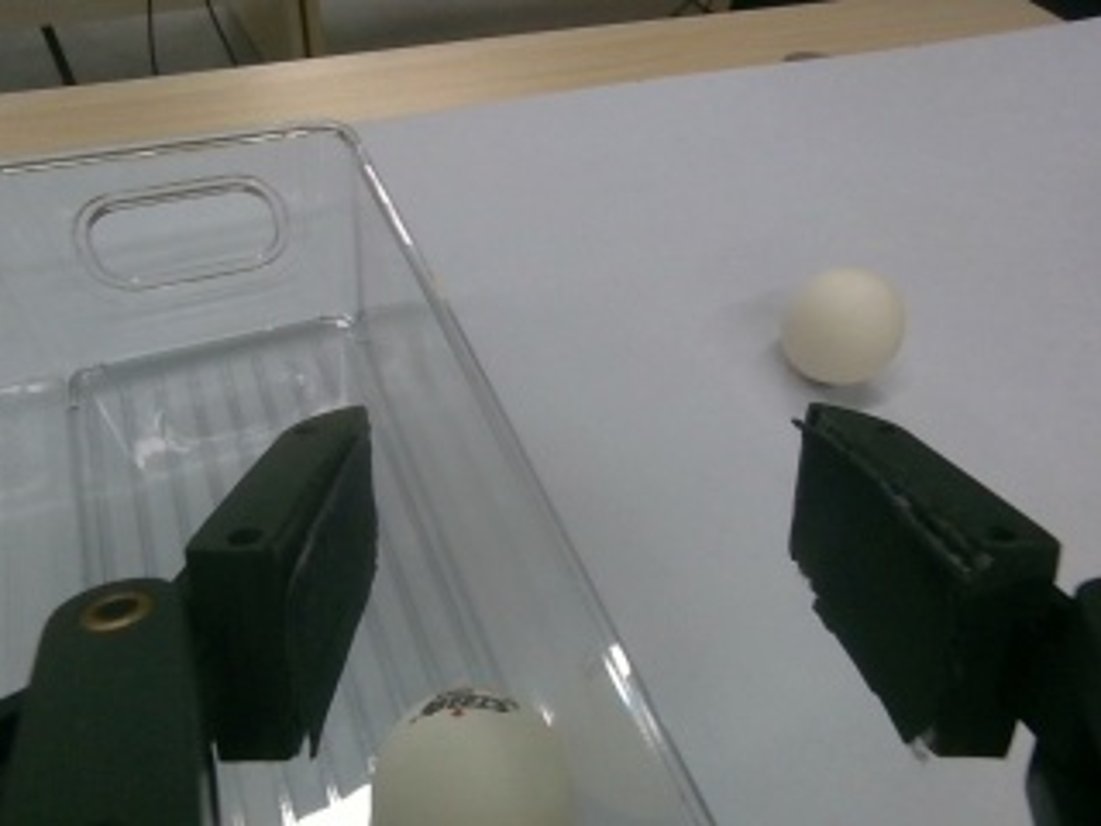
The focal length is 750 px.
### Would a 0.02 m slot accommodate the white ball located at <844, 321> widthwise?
no

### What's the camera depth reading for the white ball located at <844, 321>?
0.242 m

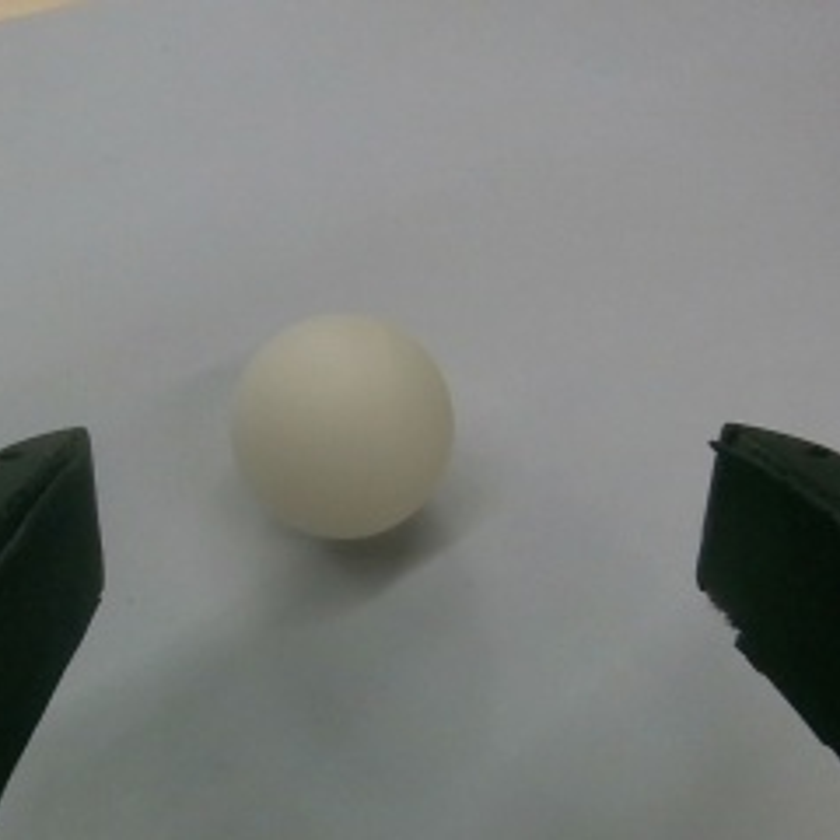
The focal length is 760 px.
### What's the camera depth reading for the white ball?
0.122 m

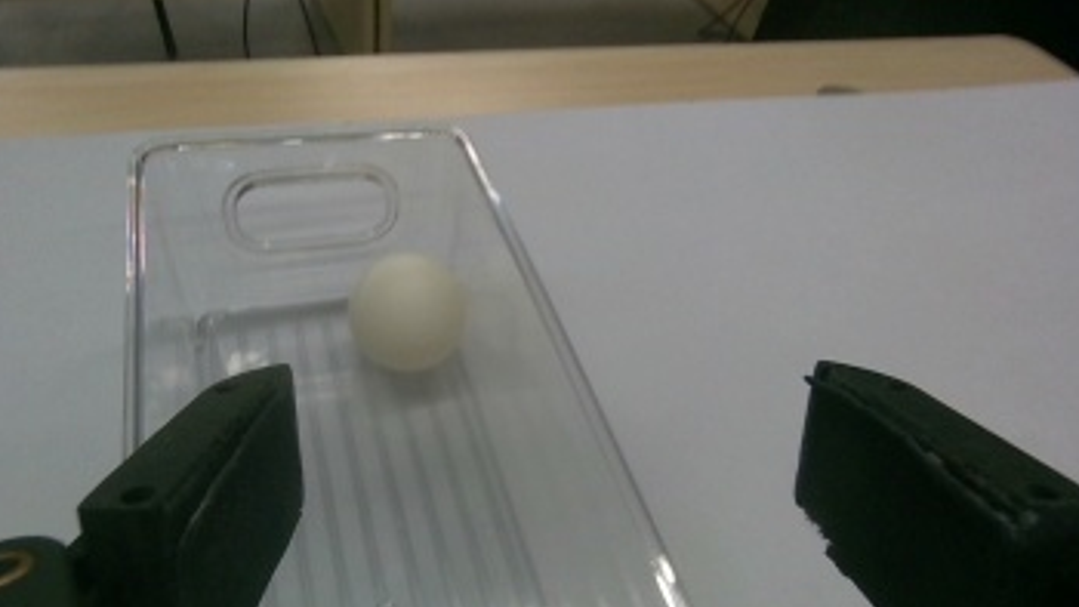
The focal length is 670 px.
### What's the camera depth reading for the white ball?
0.232 m

